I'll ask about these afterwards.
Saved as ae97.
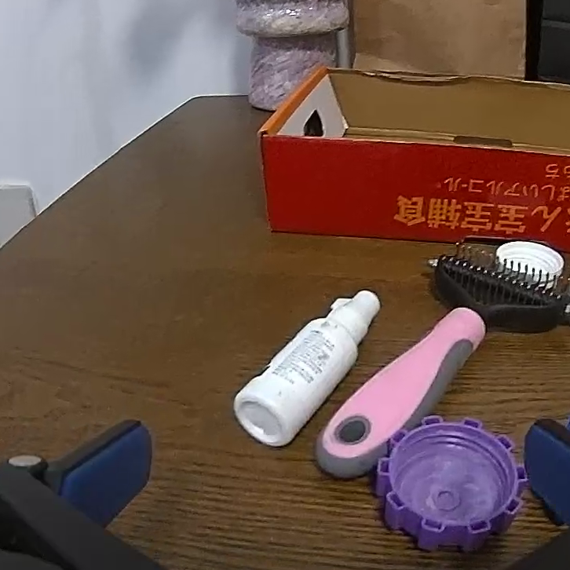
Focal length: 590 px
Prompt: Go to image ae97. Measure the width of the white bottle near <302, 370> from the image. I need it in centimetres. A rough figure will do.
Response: 3 cm.

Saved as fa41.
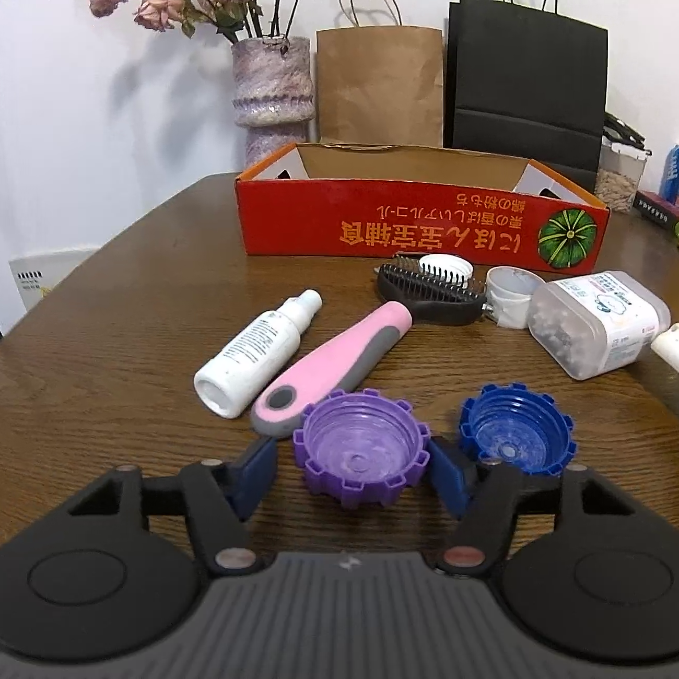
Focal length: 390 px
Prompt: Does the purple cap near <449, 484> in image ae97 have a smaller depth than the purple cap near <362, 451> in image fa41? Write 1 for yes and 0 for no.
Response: 0

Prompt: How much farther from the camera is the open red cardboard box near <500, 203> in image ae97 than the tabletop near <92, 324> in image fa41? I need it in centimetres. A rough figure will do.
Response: 11 cm.

